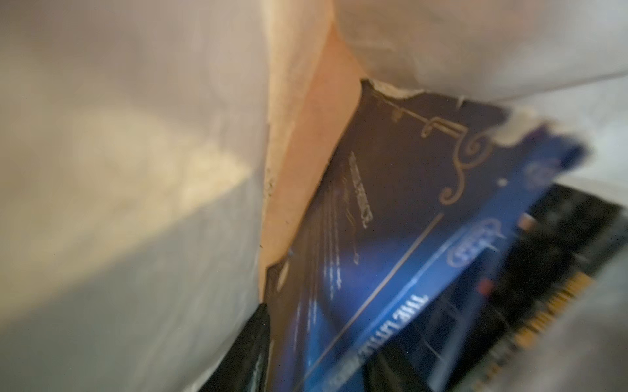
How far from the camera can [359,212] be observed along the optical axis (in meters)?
0.08

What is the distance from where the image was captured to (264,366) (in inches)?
3.44

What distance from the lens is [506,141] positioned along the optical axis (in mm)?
43

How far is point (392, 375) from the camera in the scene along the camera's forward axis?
0.06 meters

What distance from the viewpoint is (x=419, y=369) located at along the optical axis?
0.09 meters
